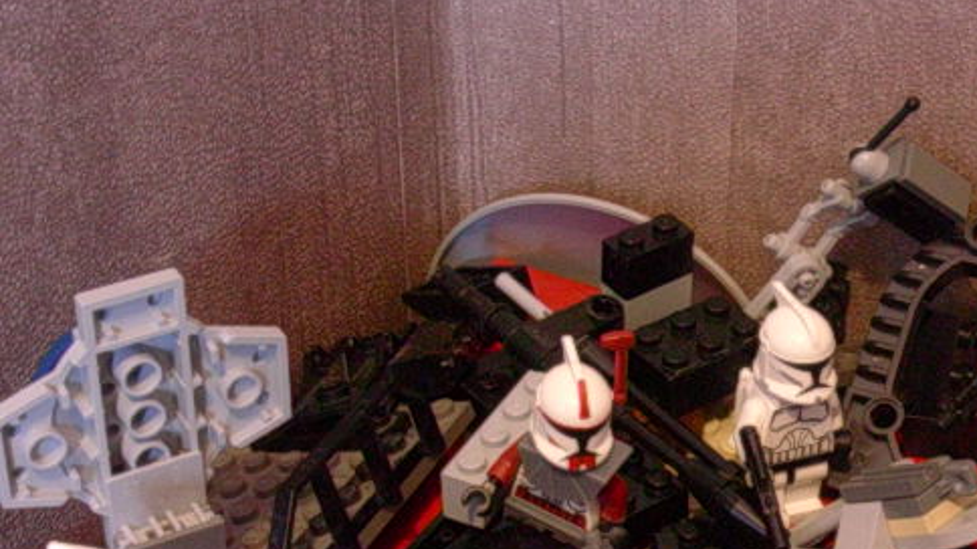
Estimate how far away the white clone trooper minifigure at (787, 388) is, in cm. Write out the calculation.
Edges: (775, 282), (790, 523)
Physical size ≈ 4.0 cm
Apparent size = √((790 - 775)² + (523 - 282)²) = 241 px
Focal length ≈ 2240 px
Distance = focal length · physical size / apparent size = 2240 · 4.0 / 241 = 37.2 cm
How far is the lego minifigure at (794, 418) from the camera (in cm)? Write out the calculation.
Edges: (775, 282), (790, 526)
Physical size ≈ 4.0 cm
Apparent size = √((790 - 775)² + (526 - 282)²) = 244 px
Distance = focal length · physical size / apparent size = 2240 · 4.0 / 244 = 36.7 cm
